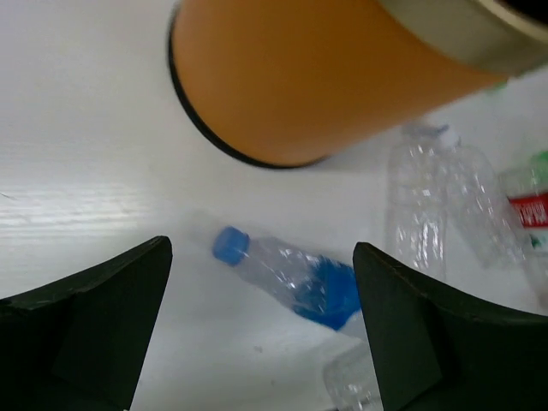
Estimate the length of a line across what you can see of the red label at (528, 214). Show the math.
Real size ≈ 4.4 cm
Opposite edges: (528, 197), (528, 227)
Apparent size = 227 − 197 = 30 px
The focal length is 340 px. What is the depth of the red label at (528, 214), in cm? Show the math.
Distance = focal length × real size ÷ apparent size = 340 × 4.4 ÷ 30 = 49.9 cm
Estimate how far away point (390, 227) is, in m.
0.422
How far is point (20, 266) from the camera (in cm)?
27.0
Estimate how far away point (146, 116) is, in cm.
31.5
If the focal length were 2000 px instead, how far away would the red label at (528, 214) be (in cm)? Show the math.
Distance = focal length × real size ÷ apparent size = 2000 × 4.4 ÷ 30 = 293.3 cm
